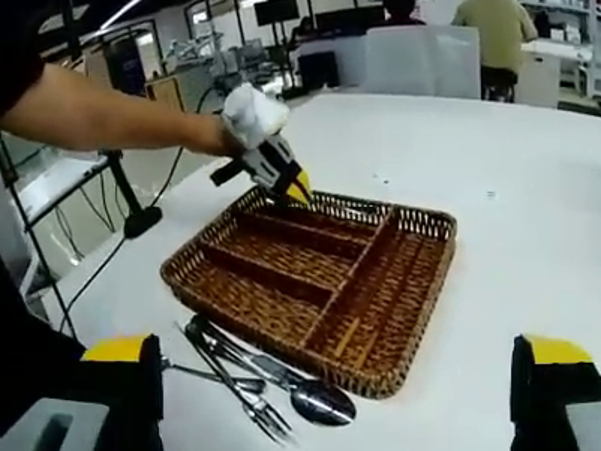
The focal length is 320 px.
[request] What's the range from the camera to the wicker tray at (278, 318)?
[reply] 384 mm.
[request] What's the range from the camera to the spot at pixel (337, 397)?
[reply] 284 mm.
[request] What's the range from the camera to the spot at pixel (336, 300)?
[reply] 343 mm.
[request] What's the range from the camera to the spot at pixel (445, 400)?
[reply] 254 mm.
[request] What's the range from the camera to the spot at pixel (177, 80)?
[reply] 4399 mm.
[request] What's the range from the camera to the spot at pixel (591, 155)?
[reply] 509 mm.
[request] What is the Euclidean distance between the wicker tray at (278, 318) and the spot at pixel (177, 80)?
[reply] 5070 mm.
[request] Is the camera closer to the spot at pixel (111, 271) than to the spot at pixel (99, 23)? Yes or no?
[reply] Yes.
